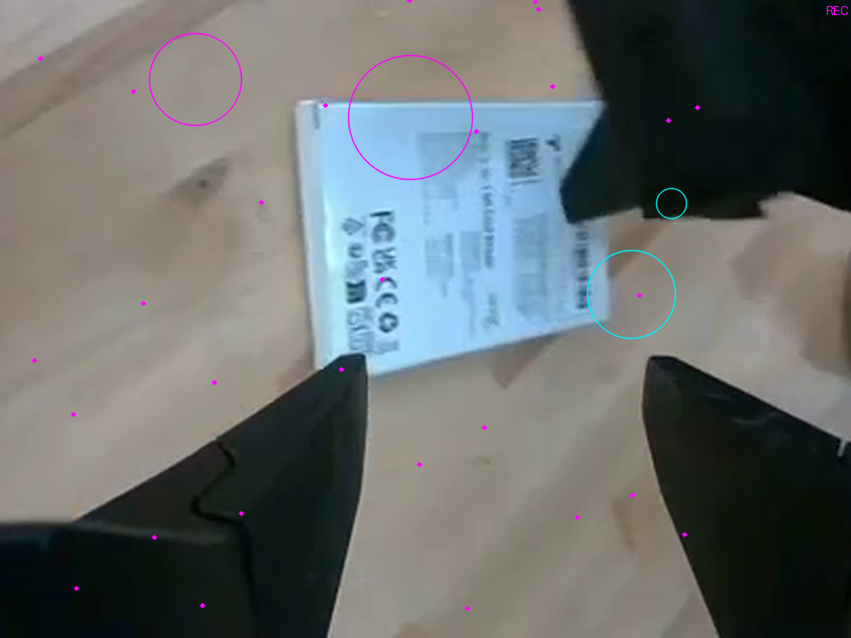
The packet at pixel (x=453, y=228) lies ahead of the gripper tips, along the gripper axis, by 12 centimeters.
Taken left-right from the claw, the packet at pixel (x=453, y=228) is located 1 centimeter left.
